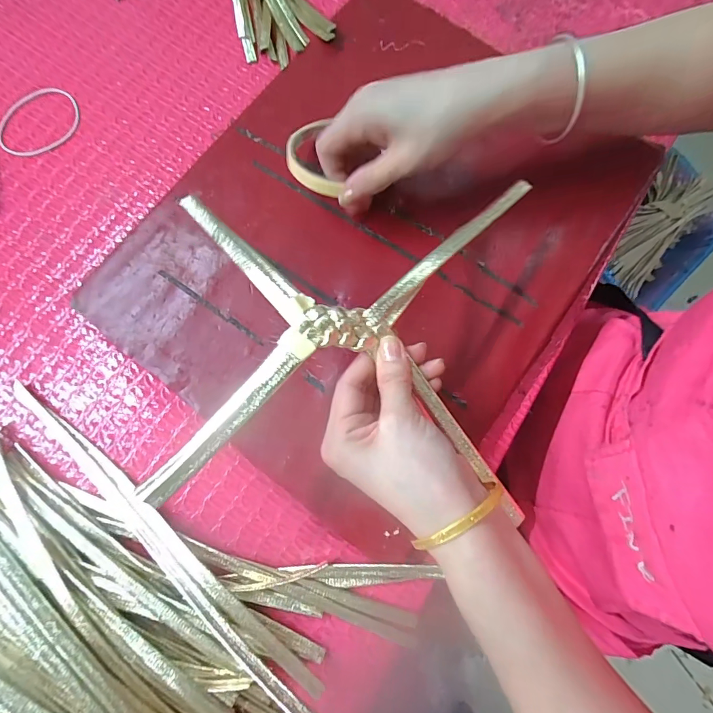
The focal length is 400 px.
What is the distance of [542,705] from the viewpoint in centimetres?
17.6

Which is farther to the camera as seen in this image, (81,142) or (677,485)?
(81,142)

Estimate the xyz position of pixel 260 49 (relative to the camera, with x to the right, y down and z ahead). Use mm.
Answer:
(-89, -284, 366)

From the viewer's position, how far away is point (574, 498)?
0.332 m

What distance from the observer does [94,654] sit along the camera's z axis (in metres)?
0.237

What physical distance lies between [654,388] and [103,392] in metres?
0.372

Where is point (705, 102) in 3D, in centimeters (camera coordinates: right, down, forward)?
(22.5, -16.3, 25.5)

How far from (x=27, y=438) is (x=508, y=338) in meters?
0.367

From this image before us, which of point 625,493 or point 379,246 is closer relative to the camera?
point 625,493

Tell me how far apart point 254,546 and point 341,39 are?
1.383ft

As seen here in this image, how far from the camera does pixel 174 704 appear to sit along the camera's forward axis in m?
0.242

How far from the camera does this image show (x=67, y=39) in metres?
0.373

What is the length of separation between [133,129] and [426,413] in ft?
1.168

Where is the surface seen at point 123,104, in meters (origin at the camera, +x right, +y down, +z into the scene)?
(-0.210, -0.226, 0.356)

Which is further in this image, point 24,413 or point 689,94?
point 24,413

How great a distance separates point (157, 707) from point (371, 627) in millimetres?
136

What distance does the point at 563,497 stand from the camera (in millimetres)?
338

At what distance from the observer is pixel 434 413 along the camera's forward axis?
0.226m

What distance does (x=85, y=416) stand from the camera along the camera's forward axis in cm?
30.0

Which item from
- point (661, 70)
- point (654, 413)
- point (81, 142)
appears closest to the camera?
point (654, 413)

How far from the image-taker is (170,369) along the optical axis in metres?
0.286

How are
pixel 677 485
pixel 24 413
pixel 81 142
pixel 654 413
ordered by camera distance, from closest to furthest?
pixel 677 485 < pixel 654 413 < pixel 24 413 < pixel 81 142

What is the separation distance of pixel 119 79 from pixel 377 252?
0.968ft
